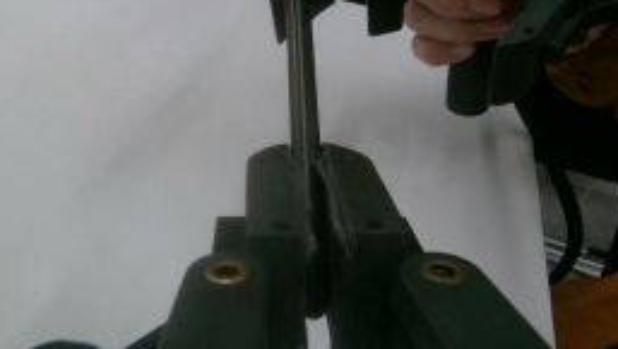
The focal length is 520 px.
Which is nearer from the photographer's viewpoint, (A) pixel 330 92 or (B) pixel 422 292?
(B) pixel 422 292

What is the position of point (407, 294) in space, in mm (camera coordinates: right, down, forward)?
(13, 16, 70)

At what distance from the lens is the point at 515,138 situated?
385 mm

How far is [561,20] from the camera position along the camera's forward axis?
0.172 meters

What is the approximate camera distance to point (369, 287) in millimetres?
79

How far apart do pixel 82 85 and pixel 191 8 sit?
0.170m

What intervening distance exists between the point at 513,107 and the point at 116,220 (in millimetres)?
320

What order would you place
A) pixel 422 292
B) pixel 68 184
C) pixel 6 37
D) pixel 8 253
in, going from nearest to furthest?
pixel 422 292 < pixel 8 253 < pixel 68 184 < pixel 6 37

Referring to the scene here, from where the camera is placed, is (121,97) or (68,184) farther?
(121,97)

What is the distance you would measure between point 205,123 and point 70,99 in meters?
0.087

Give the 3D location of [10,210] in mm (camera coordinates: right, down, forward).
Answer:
(-141, 17, 234)

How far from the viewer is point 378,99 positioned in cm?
39.2

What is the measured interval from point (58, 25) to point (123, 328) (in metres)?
0.293

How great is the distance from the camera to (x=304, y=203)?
90 millimetres

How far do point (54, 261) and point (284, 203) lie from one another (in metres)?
0.171

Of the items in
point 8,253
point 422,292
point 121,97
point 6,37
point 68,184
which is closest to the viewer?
point 422,292

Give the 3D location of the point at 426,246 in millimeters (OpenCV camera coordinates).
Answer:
(59, 37, 275)

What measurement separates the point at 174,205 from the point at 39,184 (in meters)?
0.069

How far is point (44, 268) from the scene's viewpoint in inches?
8.39

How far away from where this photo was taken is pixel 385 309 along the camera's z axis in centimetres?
8.0

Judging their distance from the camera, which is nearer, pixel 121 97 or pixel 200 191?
pixel 200 191

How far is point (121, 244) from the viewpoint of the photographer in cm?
23.2

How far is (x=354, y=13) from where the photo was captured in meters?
0.529
